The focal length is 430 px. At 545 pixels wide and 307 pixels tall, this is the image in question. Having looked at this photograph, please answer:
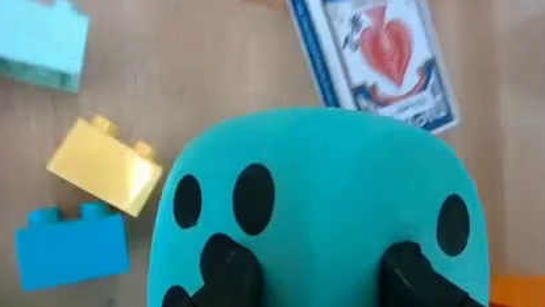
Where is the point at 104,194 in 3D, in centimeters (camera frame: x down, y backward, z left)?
(1.3, -13.7, 5.5)

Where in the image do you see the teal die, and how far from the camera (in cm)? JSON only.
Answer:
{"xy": [321, 244], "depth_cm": 8.8}

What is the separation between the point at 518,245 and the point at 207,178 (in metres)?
0.233

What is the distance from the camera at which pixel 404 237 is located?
0.100 meters

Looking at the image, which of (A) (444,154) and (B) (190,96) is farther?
(B) (190,96)

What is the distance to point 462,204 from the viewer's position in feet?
0.389

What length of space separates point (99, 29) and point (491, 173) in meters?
0.227

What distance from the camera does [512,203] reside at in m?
0.265

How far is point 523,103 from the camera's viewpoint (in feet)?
0.893

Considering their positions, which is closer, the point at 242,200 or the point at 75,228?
the point at 242,200

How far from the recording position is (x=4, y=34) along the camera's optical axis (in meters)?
0.129

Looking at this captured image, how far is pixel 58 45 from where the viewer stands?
0.443ft

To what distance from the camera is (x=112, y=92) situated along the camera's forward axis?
171 mm

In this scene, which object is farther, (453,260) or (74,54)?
(74,54)

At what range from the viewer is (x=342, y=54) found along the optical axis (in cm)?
19.5

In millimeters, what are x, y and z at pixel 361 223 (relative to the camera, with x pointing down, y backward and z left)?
(15, -93, -19)

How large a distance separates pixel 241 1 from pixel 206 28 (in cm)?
2.2

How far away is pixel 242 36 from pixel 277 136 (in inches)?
4.21
